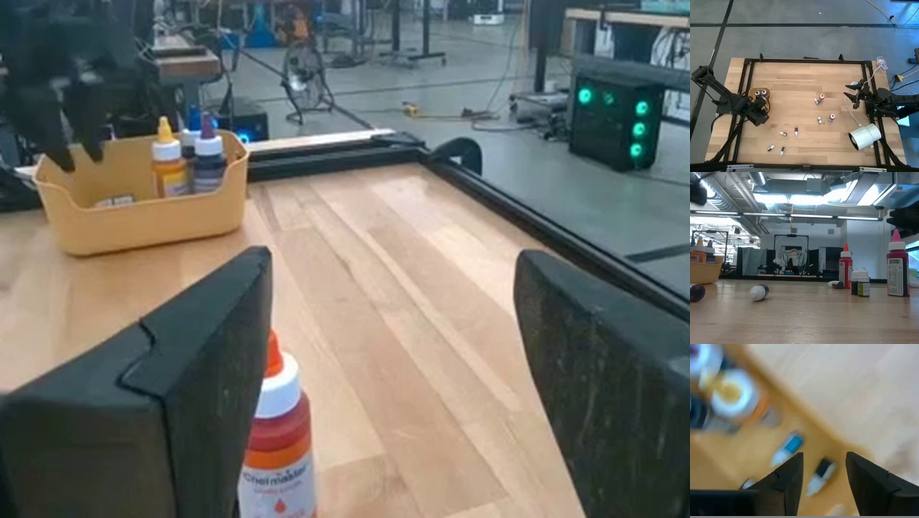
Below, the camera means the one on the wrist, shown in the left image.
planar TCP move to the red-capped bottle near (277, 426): 0.036 m left, then 0.121 m down.
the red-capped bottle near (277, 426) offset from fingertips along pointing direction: 0.094 m.
